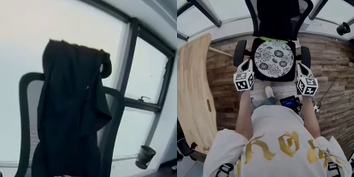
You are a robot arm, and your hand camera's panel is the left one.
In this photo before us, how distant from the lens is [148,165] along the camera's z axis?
150.2 centimetres

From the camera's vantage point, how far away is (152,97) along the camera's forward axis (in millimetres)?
1648

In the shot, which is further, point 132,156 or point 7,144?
point 132,156

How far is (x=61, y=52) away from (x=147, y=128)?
5.283 ft

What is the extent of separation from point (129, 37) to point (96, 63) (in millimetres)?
860

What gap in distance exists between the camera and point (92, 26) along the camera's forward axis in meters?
1.112

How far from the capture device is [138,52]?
1.414 metres

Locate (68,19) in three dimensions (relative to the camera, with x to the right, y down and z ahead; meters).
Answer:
(-0.135, -0.555, 0.995)

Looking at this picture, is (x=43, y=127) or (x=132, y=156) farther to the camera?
(x=132, y=156)

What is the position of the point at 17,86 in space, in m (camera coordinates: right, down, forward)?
(-0.503, -0.026, 0.840)

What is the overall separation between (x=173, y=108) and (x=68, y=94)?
5.301 feet

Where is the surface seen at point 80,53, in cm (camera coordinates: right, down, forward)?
(-3.3, -16.3, 60.9)

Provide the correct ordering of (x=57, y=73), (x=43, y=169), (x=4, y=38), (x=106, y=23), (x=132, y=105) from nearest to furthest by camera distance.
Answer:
(x=43, y=169) < (x=57, y=73) < (x=4, y=38) < (x=106, y=23) < (x=132, y=105)

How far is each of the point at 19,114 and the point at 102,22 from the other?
1067 mm

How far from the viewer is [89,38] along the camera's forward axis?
3.631 ft

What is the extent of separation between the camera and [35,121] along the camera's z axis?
0.461m

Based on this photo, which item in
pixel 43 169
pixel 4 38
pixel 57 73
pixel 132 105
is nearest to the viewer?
pixel 43 169

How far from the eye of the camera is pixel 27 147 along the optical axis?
17.03 inches

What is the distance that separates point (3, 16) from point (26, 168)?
972 mm

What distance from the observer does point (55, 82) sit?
518 millimetres

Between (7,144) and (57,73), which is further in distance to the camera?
(7,144)

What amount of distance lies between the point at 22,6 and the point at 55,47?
578mm

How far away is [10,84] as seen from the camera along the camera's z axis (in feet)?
2.665
